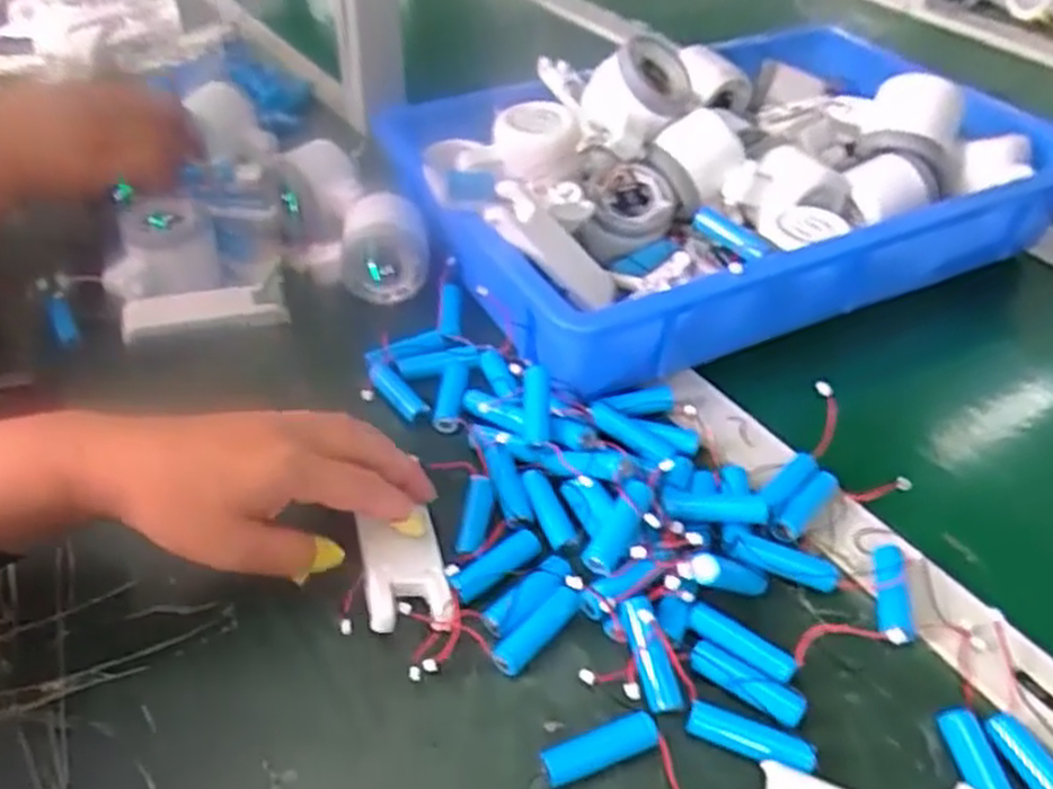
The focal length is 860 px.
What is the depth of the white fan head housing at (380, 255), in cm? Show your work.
Edges: (385, 190), (385, 306)
Physical size ≈ 7.9 cm
Apparent size = 306 − 190 = 116 px
Distance = focal length × physical size / apparent size = 860 × 7.9 / 116 = 58.6 cm
